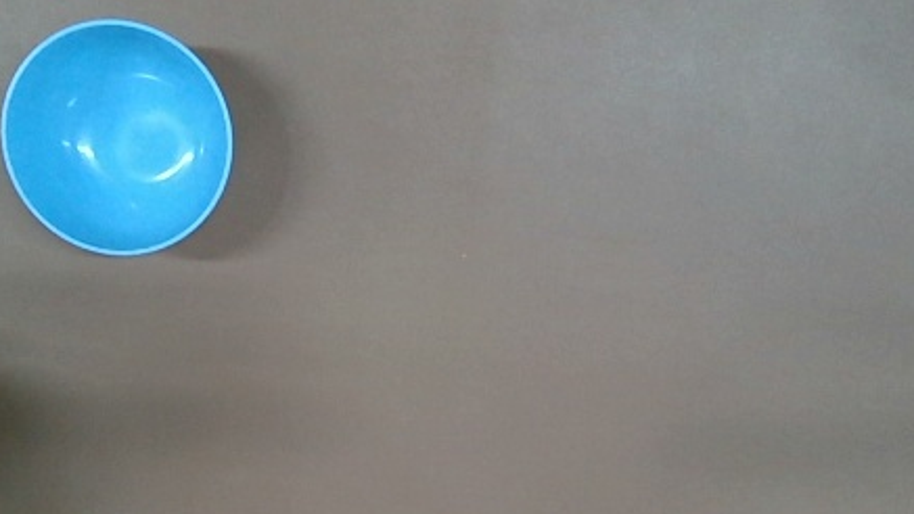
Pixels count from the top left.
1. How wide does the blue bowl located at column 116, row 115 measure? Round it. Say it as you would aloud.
Thirteen centimetres
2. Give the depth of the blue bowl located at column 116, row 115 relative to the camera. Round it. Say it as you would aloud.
Fifty centimetres
